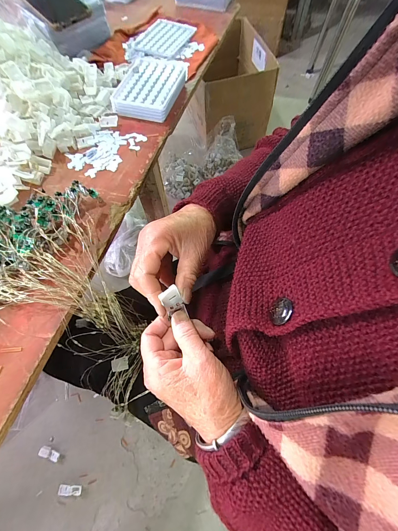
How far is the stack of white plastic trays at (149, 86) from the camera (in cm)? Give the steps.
Opposite edges: (115, 90), (181, 90)
Physical span ≈ 11.8 cm
Span in the image = 181 − 115 = 66 px
Focal length ≈ 250 px
Depth = focal length × physical span ÷ span in the image = 250 × 11.8 ÷ 66 = 44.7 cm
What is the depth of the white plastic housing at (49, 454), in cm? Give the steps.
Opposite edges: (39, 450), (59, 458)
Physical span ≈ 5.9 cm
Span in the image = √((59 − 39)² + (458 − 450)²) = 22 px
Depth = focal length × physical span ÷ span in the image = 250 × 5.9 ÷ 22 = 67.0 cm
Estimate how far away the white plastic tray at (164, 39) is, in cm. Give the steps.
Opposite edges: (132, 47), (196, 27)
Physical span ≈ 14.7 cm
Span in the image = √((196 − 132)² + (47 − 27)²) = 67 px
Depth = focal length × physical span ÷ span in the image = 250 × 14.7 ÷ 67 = 54.9 cm
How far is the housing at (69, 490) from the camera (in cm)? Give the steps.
Opposite edges: (58, 490), (82, 491)
Physical span ≈ 6.1 cm
Span in the image = √((82 − 58)² + (491 − 490)²) = 24 px
Depth = focal length × physical span ÷ span in the image = 250 × 6.1 ÷ 24 = 63.5 cm
